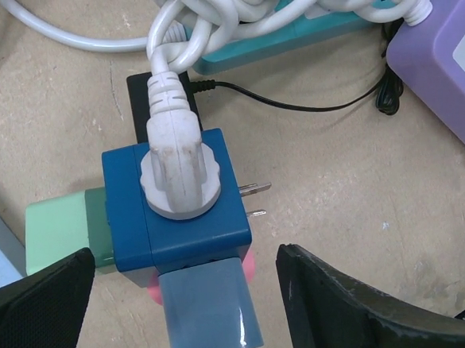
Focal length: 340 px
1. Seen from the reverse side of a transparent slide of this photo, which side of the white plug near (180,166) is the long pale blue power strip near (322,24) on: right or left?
left
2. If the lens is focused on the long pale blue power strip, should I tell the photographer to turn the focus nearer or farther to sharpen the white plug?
nearer
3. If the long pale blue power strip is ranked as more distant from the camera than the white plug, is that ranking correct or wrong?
correct
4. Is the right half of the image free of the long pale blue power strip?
no
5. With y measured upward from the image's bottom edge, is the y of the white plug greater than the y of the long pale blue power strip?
no
